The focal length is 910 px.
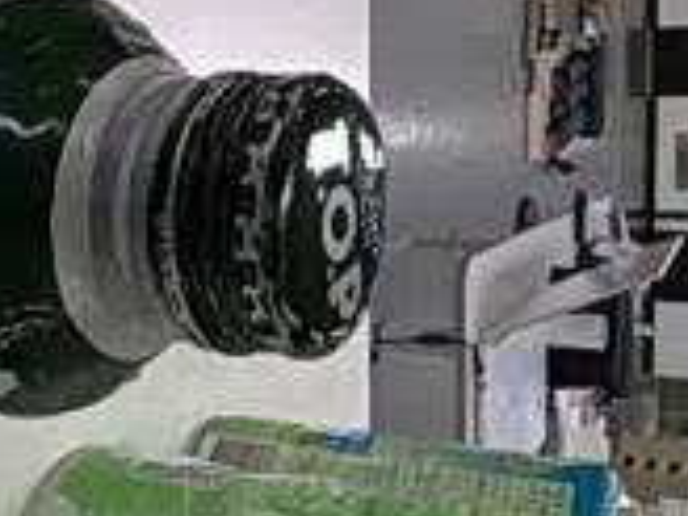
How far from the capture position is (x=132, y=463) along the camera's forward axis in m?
0.268

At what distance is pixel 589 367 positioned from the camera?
4.730 ft

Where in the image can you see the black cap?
(283,216)

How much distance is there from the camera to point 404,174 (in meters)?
3.181

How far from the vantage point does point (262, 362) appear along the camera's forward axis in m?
0.386

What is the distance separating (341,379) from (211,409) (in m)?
0.128

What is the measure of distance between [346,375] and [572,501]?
20.2 centimetres

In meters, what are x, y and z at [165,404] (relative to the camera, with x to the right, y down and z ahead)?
(-0.062, 0.050, 0.321)

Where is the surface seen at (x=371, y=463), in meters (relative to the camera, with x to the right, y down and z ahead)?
(0.009, 0.068, 0.309)

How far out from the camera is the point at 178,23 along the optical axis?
315 millimetres

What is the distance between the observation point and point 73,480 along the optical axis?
26.3 centimetres

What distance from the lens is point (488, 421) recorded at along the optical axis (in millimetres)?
1152

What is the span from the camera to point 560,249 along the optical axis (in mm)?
1582
